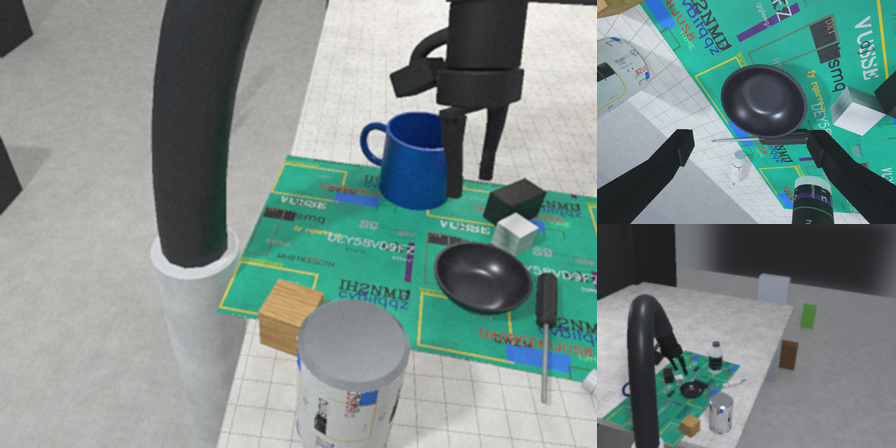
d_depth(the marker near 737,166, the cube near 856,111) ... 5.0 in.
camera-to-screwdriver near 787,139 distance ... 8.3 in.
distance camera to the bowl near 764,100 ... 8.0 in.
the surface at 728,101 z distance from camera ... 7.7 in.
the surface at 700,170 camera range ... 86.0 in.
